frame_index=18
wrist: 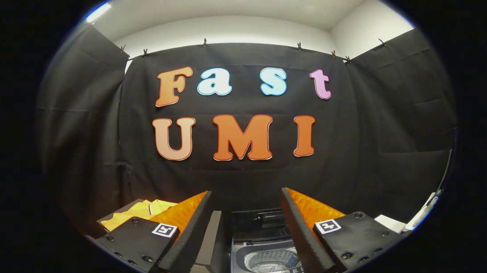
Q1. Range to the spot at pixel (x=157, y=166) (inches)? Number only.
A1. 34.4

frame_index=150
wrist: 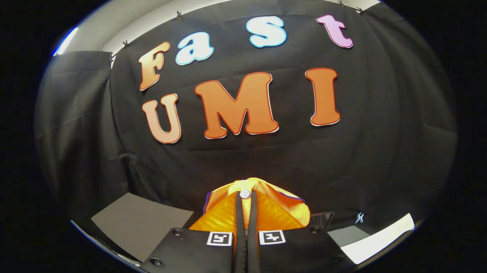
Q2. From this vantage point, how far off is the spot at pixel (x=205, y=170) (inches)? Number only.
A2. 31.9

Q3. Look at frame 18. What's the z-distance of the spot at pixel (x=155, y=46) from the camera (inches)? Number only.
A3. 36.6

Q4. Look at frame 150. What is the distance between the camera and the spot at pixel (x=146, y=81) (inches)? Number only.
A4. 27.9

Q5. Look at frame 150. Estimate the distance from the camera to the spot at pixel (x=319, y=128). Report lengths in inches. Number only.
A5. 25.1

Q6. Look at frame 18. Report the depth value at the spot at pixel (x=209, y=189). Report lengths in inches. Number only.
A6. 34.9

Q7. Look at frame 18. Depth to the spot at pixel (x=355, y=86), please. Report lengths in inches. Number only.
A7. 37.5

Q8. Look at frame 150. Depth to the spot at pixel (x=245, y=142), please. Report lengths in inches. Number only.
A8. 28.2

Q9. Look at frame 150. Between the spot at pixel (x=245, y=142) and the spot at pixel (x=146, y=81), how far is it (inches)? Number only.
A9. 30.7

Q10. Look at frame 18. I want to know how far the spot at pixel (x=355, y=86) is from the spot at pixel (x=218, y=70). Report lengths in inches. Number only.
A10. 48.2

